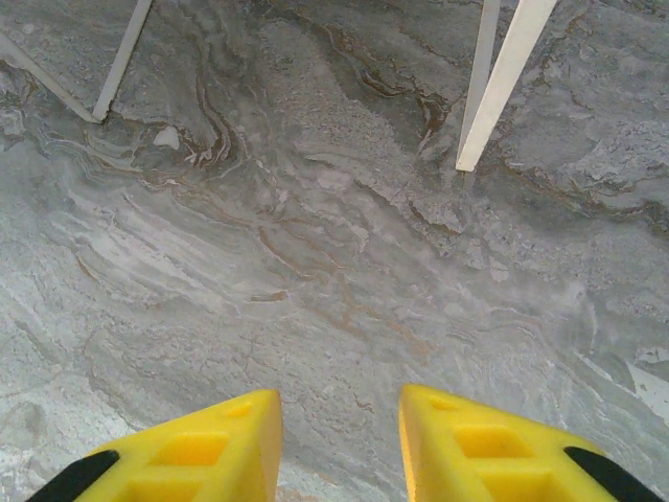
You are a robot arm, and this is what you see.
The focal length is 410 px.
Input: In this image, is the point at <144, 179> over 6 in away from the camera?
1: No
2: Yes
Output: 2
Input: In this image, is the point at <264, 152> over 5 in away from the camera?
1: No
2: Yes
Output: 2
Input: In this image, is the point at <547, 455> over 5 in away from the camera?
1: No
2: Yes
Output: 1
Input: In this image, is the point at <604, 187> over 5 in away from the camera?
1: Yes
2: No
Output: 1
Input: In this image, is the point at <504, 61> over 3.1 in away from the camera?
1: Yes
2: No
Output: 1
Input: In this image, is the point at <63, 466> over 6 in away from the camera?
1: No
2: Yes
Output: 2
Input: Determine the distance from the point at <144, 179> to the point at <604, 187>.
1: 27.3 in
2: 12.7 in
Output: 2
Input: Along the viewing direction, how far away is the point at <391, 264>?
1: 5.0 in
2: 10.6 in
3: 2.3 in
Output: 2
